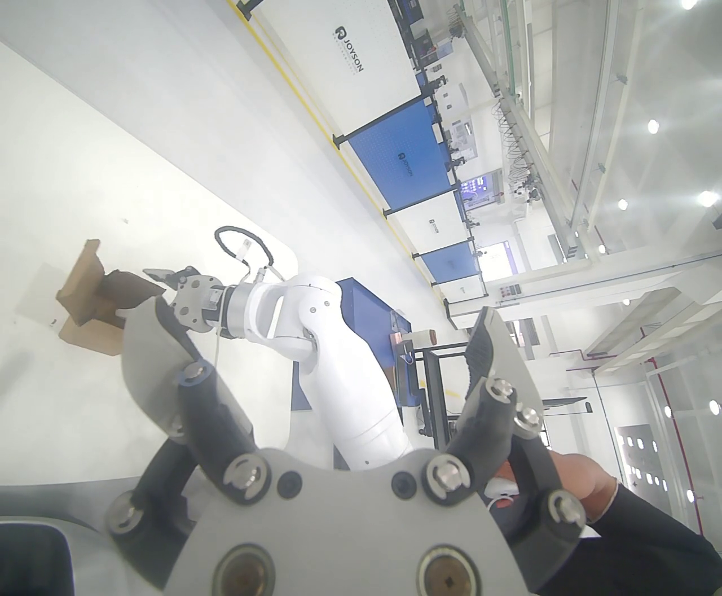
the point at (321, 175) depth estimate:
2.75 metres
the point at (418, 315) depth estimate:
4.77 metres
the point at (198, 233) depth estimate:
0.60 metres
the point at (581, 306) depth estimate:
5.40 metres
